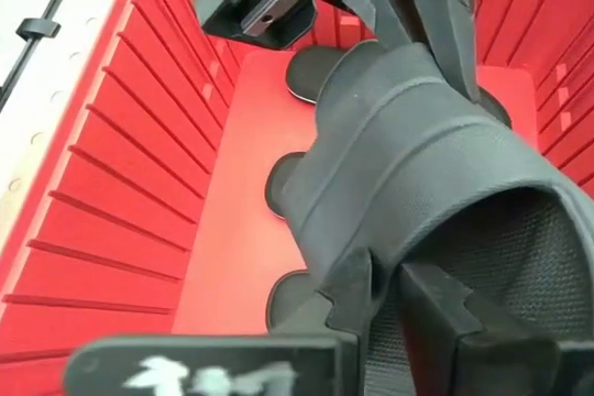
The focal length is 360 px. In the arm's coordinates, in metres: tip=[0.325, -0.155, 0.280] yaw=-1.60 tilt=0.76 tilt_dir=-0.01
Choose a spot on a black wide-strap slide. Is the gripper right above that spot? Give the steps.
Black wide-strap slide: at (420, 186)
Spot straight below the gripper: (360, 324)
Gap right in the image ≈ 0.009 m
Gap up in the image ≈ 0.017 m
Image right, in the arm's axes = (cos(yaw), sin(yaw)) = (cos(-1.60), sin(-1.60)) = (-0.029, -1.000)
Image up, in the arm's axes = (-sin(yaw), cos(yaw)) = (1.000, -0.029)
Move = gap right × image right + gap up × image up = 0.009 × (-0.029, -1.000) + 0.017 × (1.000, -0.029) = (0.017, -0.009) m
New position = tip + move = (0.325, -0.155) + (0.017, -0.009) = (0.342, -0.164) m
Distance to move = √(0.017² + (-0.009)²) = 0.019 m
Lined up (within 0.02 m)? 0.019 < 0.02, so yes
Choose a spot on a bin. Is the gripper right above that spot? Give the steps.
Bin: at (144, 245)
Spot straight below the gripper: (360, 324)
Gap right in the image ≈ -0.196 m
Gap up in the image ≈ 0.059 m
Image right, in the arm's axes = (cos(yaw), sin(yaw)) = (cos(-1.60), sin(-1.60)) = (-0.029, -1.000)
Image up, in the arm's axes = (-sin(yaw), cos(yaw)) = (1.000, -0.029)
Move = gap right × image right + gap up × image up = -0.196 × (-0.029, -1.000) + 0.059 × (1.000, -0.029) = (0.065, 0.194) m
New position = tip + move = (0.325, -0.155) + (0.065, 0.194) = (0.390, 0.039) m
Distance to move = √(0.065² + 0.194²) = 0.205 m
Lined up (within 0.02 m)? 0.205 ≥ 0.02, so no
